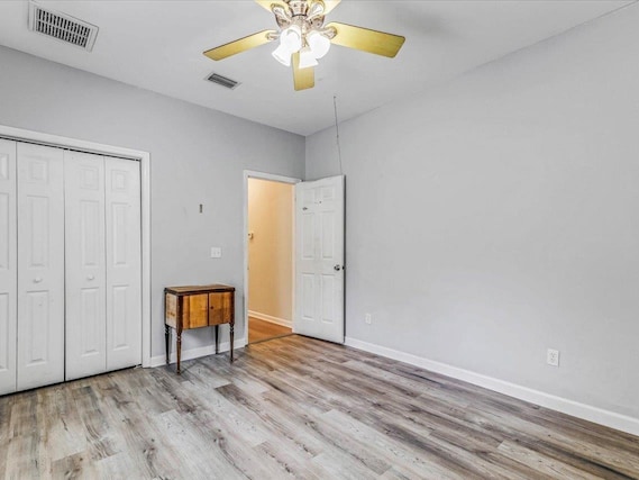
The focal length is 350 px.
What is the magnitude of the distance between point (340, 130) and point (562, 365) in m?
3.24

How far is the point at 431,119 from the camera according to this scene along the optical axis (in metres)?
3.48

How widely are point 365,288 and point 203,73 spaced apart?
277cm

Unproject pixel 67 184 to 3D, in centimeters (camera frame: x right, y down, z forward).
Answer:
(-221, -48, 299)

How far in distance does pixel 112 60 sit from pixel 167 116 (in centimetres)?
75

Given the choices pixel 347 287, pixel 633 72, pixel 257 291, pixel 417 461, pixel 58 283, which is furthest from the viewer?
pixel 257 291

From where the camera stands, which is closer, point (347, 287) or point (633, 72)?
point (633, 72)

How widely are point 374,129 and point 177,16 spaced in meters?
2.30

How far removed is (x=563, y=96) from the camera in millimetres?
2675

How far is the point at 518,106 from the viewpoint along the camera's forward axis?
9.52 feet

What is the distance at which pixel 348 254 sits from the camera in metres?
4.29

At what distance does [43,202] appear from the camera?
9.36 ft

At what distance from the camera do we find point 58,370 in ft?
9.62

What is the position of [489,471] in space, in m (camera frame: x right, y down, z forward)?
(0.92, 1.26, 1.95)

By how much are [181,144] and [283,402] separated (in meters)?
2.73

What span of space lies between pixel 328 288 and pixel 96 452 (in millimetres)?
2837

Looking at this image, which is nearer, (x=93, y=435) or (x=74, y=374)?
(x=93, y=435)

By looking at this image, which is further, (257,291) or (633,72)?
(257,291)

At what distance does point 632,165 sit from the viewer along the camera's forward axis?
239cm

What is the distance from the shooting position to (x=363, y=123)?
162 inches

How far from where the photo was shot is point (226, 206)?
158 inches

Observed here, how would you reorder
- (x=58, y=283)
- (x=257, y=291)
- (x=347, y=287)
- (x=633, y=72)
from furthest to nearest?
(x=257, y=291)
(x=347, y=287)
(x=58, y=283)
(x=633, y=72)

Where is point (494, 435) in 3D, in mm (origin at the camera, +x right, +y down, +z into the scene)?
(1125, 1259, 2309)
